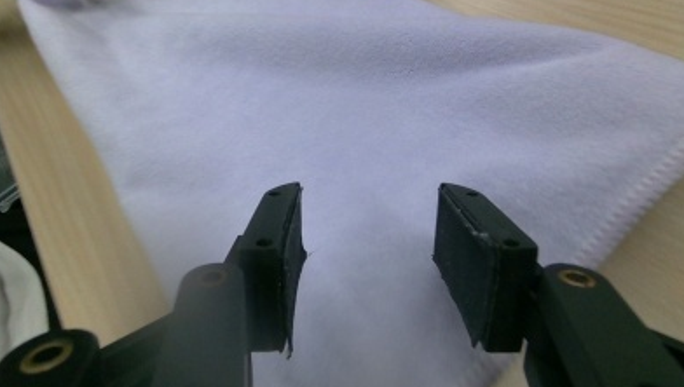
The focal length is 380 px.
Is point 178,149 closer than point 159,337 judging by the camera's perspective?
No

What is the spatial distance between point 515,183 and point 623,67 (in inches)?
3.24

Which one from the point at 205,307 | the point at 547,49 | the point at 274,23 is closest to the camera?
the point at 205,307

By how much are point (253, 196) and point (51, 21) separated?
0.230 metres

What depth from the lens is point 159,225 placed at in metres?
0.177

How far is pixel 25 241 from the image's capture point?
30.2cm

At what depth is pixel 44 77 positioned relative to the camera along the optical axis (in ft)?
0.950

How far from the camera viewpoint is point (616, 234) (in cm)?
12.1

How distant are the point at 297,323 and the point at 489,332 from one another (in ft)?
0.229

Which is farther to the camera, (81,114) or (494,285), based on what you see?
(81,114)

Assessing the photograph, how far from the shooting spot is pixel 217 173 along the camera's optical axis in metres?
0.187

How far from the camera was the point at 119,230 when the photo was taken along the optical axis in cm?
18.8

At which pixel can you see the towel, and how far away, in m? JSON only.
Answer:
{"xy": [316, 112], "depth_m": 0.196}

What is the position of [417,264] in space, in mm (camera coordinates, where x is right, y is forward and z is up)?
(26, 132, -24)

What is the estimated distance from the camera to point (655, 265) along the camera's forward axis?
0.131 metres

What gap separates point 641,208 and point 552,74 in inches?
2.98

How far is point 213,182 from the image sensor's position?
185 mm

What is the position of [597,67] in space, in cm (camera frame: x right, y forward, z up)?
(11.4, 16.9, 5.6)
